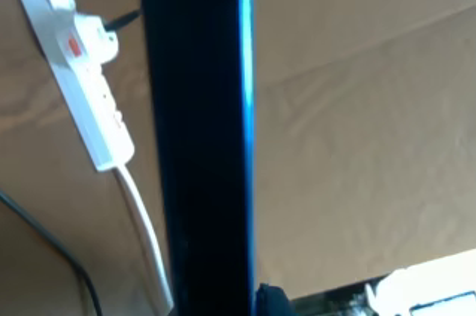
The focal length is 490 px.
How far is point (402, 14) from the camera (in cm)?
83.2
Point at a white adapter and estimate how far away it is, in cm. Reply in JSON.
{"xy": [78, 43], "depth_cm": 45.3}
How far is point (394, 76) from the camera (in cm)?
85.5
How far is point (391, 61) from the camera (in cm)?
85.1
